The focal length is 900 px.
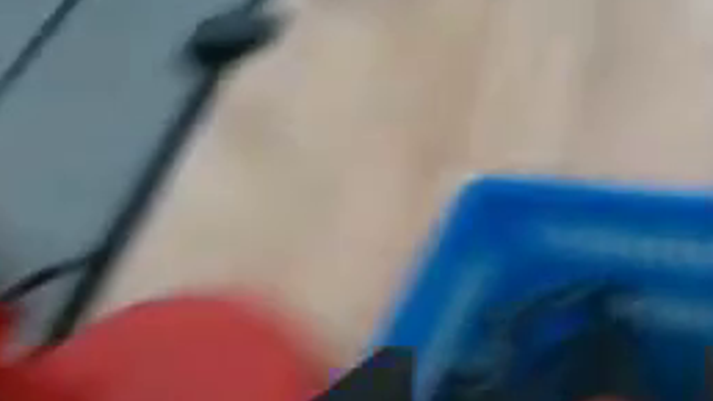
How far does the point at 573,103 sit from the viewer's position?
36.5 centimetres

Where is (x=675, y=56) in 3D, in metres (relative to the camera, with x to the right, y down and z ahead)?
(0.133, -0.060, 0.359)

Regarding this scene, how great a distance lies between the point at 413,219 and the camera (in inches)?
14.09

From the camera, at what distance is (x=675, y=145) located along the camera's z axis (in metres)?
0.327

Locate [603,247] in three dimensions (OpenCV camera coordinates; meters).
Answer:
(0.074, 0.014, 0.258)

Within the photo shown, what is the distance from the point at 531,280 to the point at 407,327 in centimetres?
4.9

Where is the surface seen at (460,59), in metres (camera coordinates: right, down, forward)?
(0.050, -0.065, 0.417)

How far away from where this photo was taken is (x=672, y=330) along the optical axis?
25.6cm

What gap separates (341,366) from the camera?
322mm

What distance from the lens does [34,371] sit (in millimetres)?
265

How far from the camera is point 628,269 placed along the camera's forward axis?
10.13 inches

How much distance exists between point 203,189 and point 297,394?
0.164 meters

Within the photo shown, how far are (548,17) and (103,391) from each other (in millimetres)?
249

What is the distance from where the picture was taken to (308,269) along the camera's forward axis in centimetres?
36.3

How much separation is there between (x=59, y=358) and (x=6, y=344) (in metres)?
0.089

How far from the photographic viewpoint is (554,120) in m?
0.363
